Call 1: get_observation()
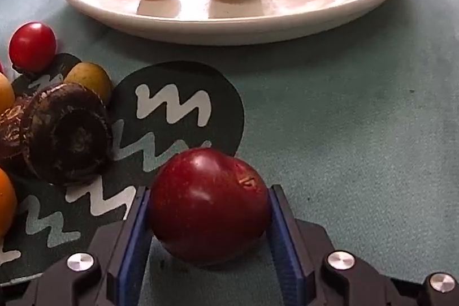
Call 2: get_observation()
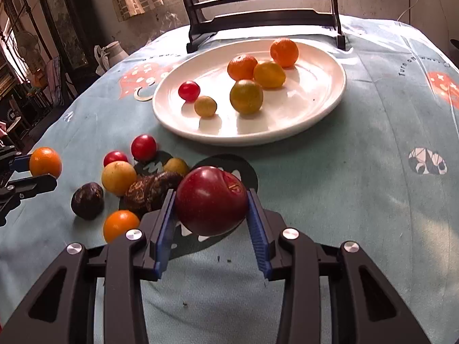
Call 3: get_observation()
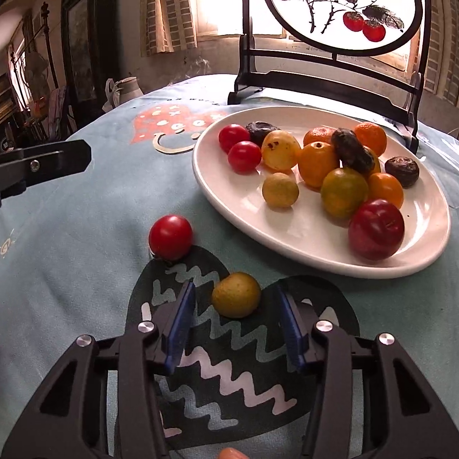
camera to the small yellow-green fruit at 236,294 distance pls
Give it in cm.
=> 10.9 centimeters
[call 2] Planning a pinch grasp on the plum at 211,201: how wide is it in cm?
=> 3.8 centimeters
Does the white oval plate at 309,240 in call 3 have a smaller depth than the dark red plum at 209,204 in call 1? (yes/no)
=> No
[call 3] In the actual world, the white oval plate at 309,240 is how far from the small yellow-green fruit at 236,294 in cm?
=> 6.8 centimeters
